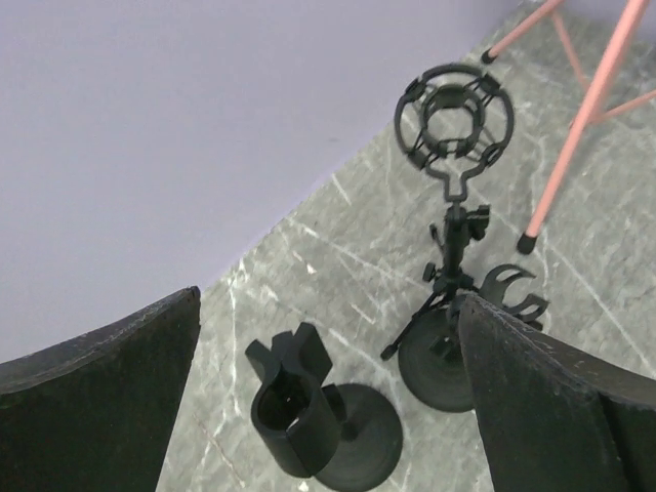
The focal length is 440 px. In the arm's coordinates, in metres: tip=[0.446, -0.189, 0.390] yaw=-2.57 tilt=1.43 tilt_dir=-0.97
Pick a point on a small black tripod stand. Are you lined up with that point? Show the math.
Small black tripod stand: at (425, 343)
Where the gripper would land, going straight down: (407, 444)
Error right in the image ≈ 0.028 m
Error up in the image ≈ 0.101 m
Image right, in the arm's axes = (cos(yaw), sin(yaw)) = (cos(-2.57), sin(-2.57)) = (-0.841, -0.541)
Image up, in the arm's axes = (-sin(yaw), cos(yaw)) = (0.541, -0.841)
Move = error right * image right + error up * image up = 0.028 * (-0.841, -0.541) + 0.101 * (0.541, -0.841) = (0.031, -0.100) m
Goal = tip + move = (0.446, -0.189) + (0.031, -0.100) = (0.477, -0.289) m
Length of the move = sqrt(0.031^2 + (-0.100)^2) = 0.105 m
Lined up (within 0.02 m)? 0.105 >= 0.02, so no
